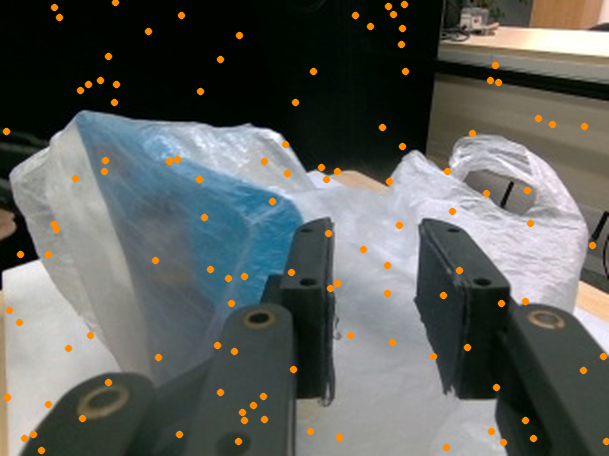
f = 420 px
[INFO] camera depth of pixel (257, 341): 0.2ft
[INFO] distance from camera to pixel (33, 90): 3.5ft
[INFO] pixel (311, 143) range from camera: 5.0ft
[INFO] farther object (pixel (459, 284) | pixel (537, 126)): Pixel (537, 126)
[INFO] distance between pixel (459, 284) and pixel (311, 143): 4.8ft
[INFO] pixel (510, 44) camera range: 4.5ft
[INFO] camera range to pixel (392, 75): 4.5ft
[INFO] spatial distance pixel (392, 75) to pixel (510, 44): 1.4ft
